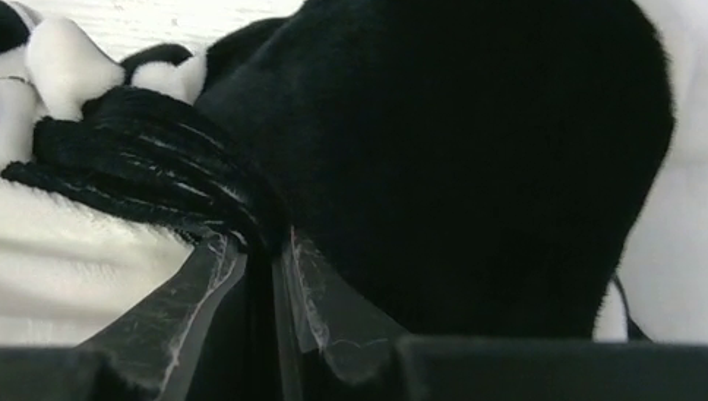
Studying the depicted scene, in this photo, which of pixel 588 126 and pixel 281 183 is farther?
pixel 588 126

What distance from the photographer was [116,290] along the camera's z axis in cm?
13.9

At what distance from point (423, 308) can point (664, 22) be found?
190mm

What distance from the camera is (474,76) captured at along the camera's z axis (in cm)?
18.2

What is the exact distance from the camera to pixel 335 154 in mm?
160

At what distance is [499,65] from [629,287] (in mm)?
172

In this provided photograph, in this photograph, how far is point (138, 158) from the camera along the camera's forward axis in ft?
0.459

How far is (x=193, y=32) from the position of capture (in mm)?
300

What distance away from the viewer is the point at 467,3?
7.44 inches

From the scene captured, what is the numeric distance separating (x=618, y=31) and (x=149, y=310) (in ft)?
0.587

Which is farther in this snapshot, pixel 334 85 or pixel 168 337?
pixel 334 85

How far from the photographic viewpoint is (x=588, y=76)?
0.653 ft

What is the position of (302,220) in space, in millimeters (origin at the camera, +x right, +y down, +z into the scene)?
(-13, 5, 152)

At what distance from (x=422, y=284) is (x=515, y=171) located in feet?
0.141

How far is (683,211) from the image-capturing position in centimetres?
30.4

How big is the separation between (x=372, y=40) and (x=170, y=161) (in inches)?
2.65

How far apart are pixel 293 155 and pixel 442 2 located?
0.224 ft

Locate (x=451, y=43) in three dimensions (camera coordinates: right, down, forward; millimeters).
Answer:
(27, -45, 182)

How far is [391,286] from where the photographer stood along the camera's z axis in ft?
0.517

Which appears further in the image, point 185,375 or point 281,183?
point 281,183

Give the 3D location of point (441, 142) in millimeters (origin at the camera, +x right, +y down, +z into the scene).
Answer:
(22, -15, 172)

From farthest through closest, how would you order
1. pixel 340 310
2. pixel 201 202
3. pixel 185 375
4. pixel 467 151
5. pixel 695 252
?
pixel 695 252 → pixel 467 151 → pixel 201 202 → pixel 340 310 → pixel 185 375

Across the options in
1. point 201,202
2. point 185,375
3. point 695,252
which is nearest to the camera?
point 185,375
